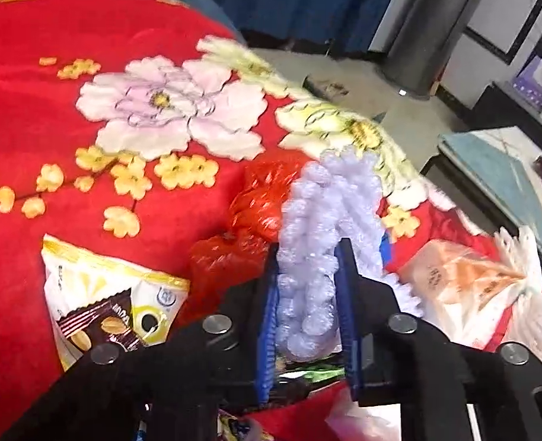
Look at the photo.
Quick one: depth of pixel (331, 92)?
Approximately 124.6 cm
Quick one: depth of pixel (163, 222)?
Approximately 22.5 cm
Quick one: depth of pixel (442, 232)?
Approximately 29.3 cm
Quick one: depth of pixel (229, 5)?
Approximately 155.8 cm
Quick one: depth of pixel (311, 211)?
Approximately 11.8 cm
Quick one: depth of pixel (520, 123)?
Approximately 154.3 cm
